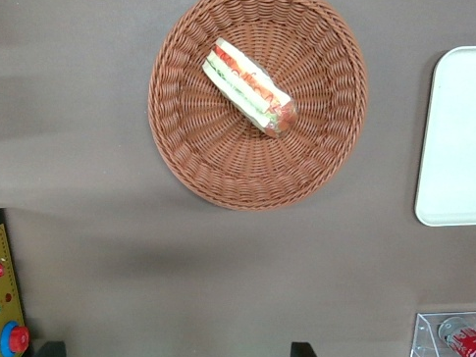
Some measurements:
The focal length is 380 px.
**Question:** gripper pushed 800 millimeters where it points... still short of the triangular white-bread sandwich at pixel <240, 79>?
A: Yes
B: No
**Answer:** B: No

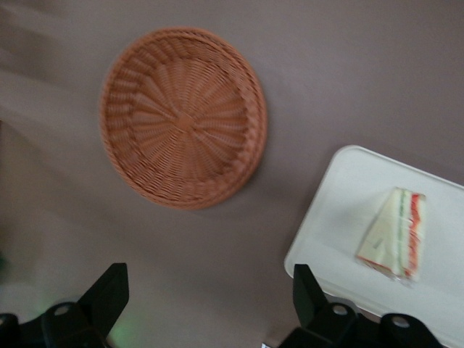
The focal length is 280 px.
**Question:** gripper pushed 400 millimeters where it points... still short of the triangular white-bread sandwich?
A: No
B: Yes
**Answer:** A: No

